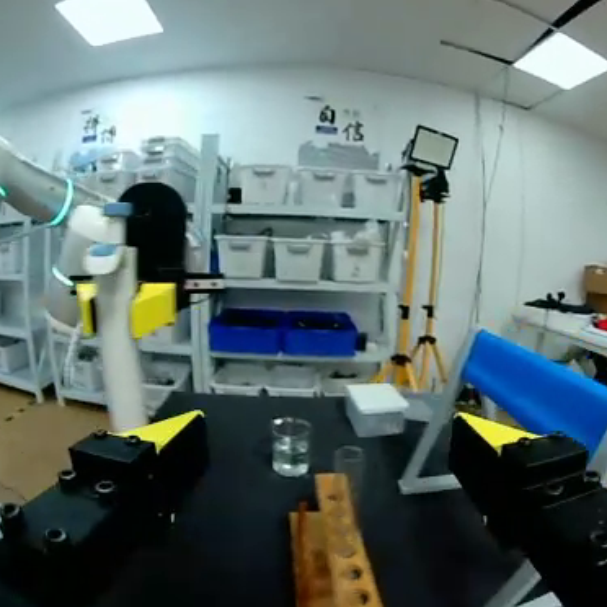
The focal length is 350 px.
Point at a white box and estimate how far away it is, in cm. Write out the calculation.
Pixel: (297, 256)
Edges: (274, 260), (322, 260)
Span in pixels = 322 - 274 = 48 px
Actual span: about 25.6 cm
Depth = focal length * actual span / span in pixels = 350 * 25.6 / 48 = 186.7 cm
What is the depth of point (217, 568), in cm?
29.2
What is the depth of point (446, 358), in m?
2.65
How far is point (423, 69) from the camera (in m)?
2.19
